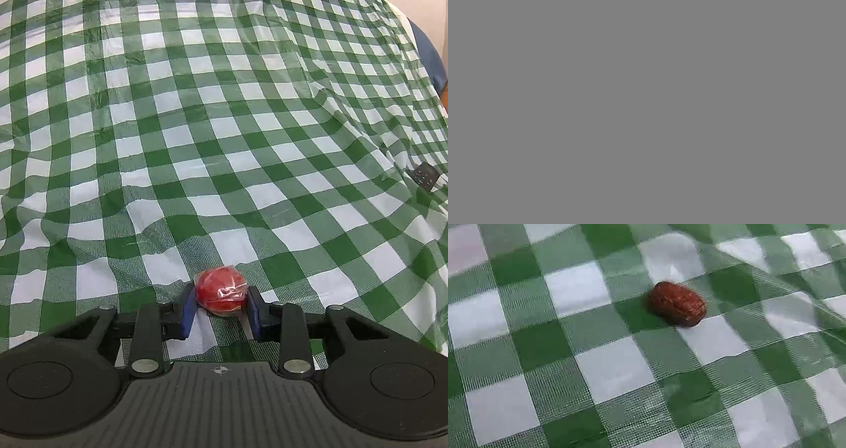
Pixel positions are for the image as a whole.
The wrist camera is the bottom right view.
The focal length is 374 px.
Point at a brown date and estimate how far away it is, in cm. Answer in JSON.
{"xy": [677, 304], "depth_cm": 20.0}
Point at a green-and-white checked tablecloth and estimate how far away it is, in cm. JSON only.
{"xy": [504, 262], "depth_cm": 21.5}
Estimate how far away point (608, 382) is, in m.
0.189
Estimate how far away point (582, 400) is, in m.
0.184
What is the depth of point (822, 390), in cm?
19.3
